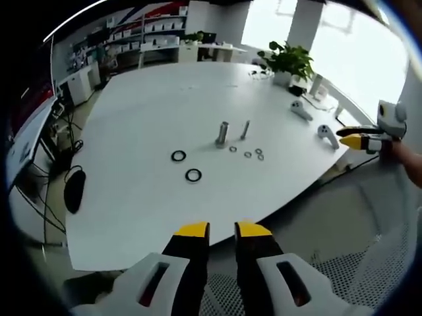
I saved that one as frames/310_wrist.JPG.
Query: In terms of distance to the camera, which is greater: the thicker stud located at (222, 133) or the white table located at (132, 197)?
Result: The thicker stud is farther.
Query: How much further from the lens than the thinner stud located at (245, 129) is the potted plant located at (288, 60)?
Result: By about 31.7 centimetres.
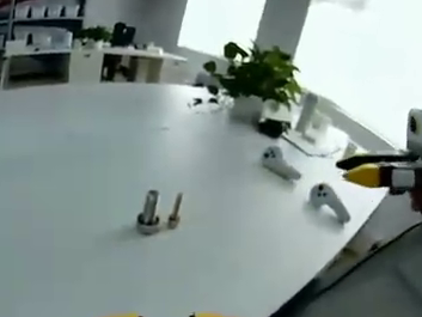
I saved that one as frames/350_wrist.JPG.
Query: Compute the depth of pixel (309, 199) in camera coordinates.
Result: Pixel (309, 199) sits about 64.2 centimetres away.
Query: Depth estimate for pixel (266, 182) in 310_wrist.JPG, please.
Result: About 30.9 centimetres from the camera.
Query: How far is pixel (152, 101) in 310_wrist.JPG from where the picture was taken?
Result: Maybe 45.8 centimetres.
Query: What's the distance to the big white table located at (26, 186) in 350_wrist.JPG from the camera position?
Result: 36.3 centimetres or so.
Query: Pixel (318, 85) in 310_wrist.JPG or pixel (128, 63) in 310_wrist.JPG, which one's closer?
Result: It's pixel (318, 85) in 310_wrist.JPG.
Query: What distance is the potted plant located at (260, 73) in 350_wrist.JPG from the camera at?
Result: The camera is 99.2 centimetres from the potted plant located at (260, 73) in 350_wrist.JPG.
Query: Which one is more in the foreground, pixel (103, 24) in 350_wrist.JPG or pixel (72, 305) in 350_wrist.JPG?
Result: Pixel (72, 305) in 350_wrist.JPG, it seems.
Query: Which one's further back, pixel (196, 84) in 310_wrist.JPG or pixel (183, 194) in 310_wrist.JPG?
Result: My answer is pixel (196, 84) in 310_wrist.JPG.
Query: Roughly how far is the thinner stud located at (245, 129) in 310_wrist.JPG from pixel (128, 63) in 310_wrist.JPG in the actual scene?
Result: Roughly 502.5 centimetres.
